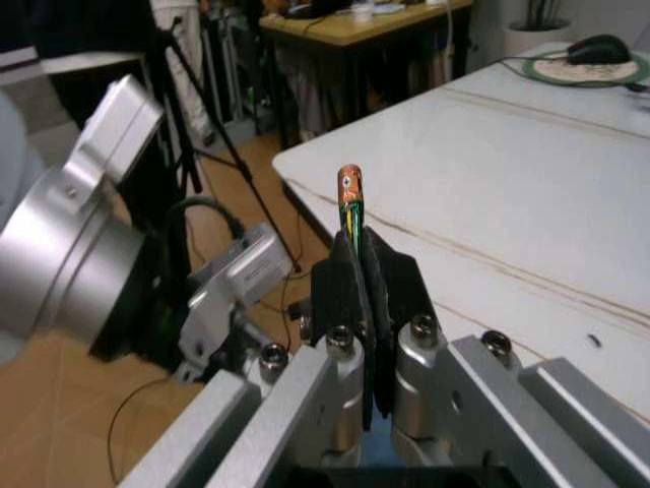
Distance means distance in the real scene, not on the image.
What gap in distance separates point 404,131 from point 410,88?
6.114ft

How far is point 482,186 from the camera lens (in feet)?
1.429

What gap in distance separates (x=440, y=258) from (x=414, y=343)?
0.287m

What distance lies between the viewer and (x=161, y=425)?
1.143m

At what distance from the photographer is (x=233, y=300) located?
0.728 feet

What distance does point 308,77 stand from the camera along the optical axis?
2.114 metres

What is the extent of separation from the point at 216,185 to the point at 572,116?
6.947ft

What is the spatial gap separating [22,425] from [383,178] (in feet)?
4.889

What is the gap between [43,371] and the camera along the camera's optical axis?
53.42 inches

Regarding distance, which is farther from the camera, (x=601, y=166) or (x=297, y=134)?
(x=297, y=134)

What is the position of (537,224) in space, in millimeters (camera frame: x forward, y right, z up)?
(370, 247, 20)

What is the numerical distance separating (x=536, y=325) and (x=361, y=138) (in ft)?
1.265

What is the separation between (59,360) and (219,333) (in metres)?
1.602

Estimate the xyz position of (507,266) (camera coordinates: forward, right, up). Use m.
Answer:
(0.334, 0.191, -0.015)

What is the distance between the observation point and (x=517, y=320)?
0.289m

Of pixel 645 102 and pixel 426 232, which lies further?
pixel 645 102

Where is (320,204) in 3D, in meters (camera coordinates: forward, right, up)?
(0.466, 0.000, 0.045)

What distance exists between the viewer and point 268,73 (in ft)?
7.878

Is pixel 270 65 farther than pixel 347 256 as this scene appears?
Yes

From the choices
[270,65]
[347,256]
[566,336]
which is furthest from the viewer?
[270,65]

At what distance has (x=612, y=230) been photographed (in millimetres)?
347

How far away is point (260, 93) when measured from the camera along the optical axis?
2579mm

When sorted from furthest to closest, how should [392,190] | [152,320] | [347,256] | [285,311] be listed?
[285,311], [392,190], [152,320], [347,256]
